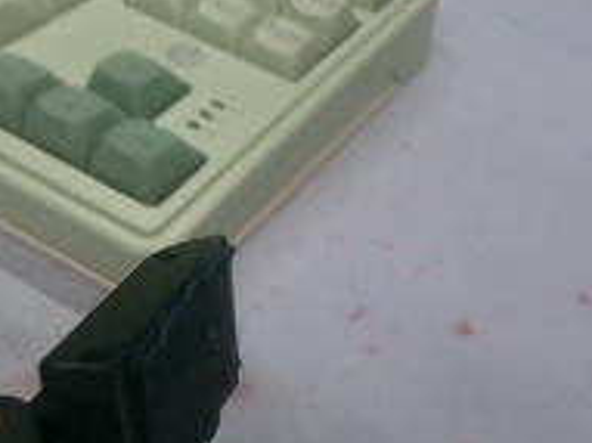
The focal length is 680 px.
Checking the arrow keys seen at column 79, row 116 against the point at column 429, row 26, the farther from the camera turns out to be the point at column 429, row 26.
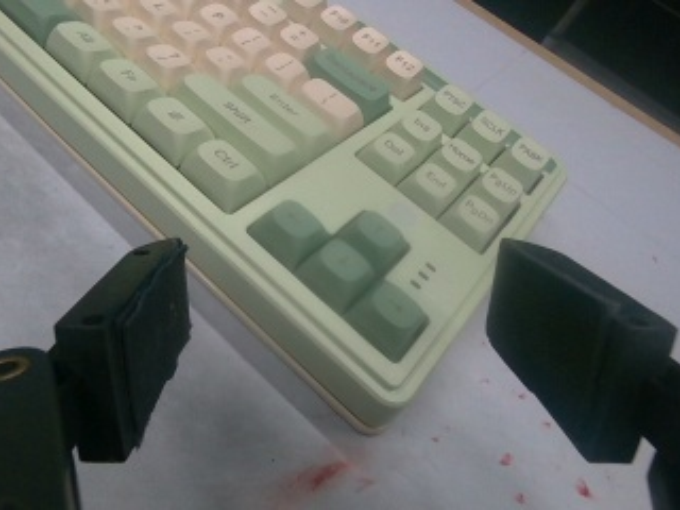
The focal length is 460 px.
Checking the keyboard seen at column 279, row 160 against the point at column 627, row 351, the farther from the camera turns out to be the keyboard seen at column 279, row 160.
